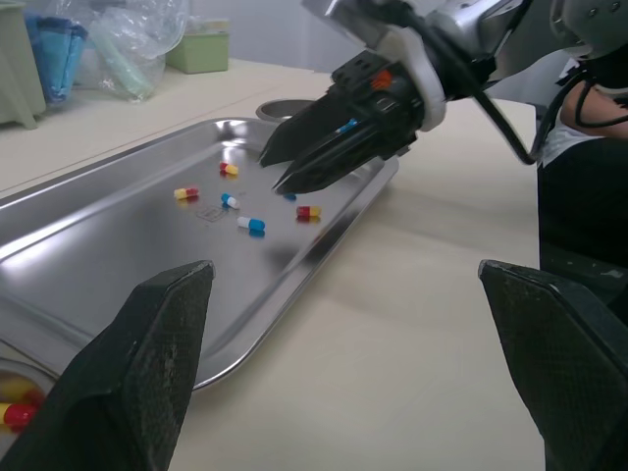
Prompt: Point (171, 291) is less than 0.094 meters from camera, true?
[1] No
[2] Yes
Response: 2

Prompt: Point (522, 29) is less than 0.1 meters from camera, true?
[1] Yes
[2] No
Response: 2

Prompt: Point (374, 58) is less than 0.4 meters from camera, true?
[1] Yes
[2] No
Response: 1

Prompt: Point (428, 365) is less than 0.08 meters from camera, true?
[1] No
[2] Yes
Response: 1

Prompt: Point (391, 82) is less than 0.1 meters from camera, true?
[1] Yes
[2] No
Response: 2

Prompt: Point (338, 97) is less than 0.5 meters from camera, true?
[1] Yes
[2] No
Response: 1

